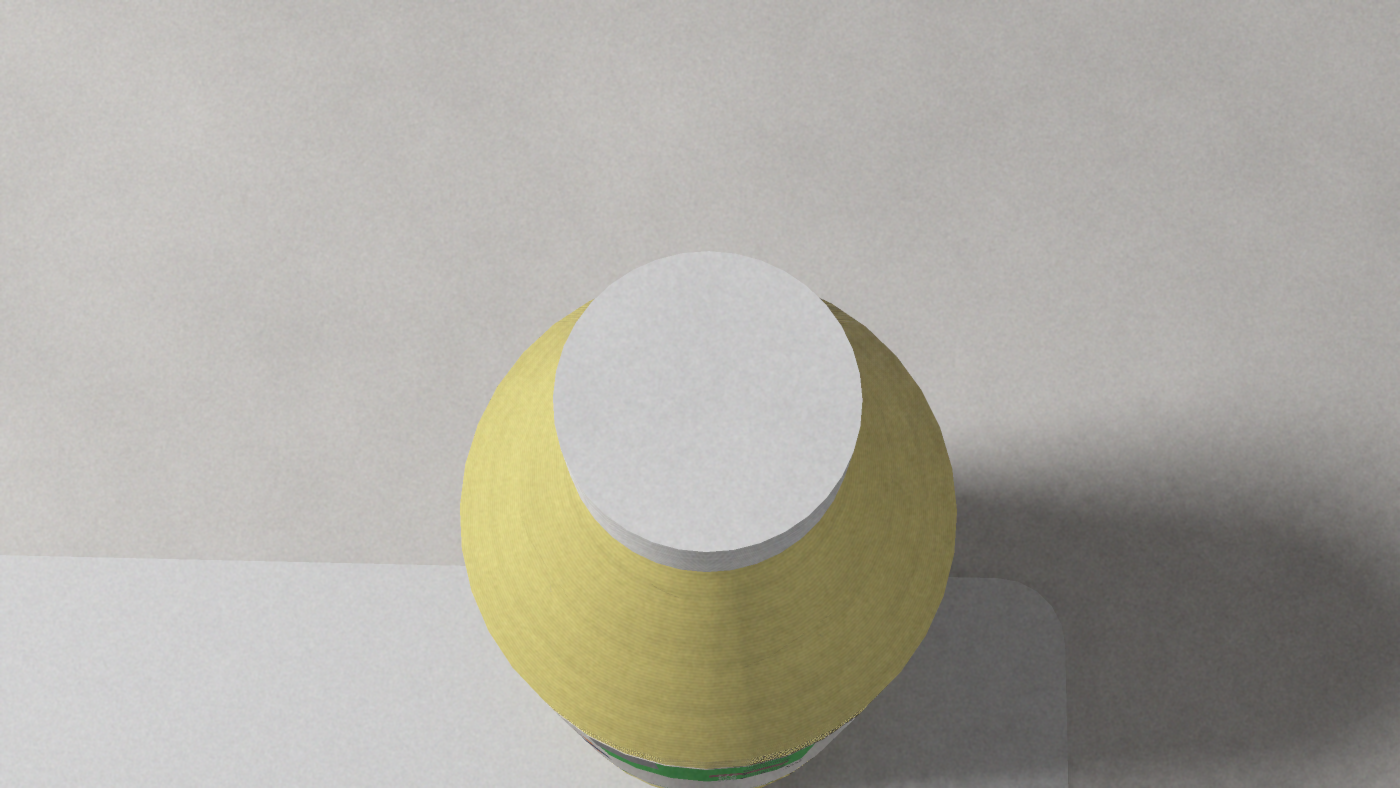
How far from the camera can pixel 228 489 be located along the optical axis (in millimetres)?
381

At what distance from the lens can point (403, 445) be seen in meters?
0.383

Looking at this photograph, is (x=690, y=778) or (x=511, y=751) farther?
(x=511, y=751)

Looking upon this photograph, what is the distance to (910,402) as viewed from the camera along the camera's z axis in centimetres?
23.6

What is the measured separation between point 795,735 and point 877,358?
0.157 feet

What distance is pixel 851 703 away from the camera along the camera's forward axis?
232 mm

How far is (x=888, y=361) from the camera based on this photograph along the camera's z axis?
24.0 cm

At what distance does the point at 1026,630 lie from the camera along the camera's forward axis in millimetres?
373

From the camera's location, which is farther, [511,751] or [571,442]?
[511,751]

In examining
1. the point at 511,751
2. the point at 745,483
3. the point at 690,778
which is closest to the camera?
the point at 745,483

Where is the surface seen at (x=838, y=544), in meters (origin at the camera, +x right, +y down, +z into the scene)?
(0.015, 0.017, 0.209)

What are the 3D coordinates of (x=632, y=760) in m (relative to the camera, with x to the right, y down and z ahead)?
(-0.010, 0.052, 0.266)

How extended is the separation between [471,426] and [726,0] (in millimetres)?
108

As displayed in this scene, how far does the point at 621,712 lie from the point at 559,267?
178 mm

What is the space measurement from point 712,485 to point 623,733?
6.1 cm

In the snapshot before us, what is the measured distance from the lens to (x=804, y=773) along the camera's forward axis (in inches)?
14.42

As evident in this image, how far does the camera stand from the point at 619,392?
18.3 cm
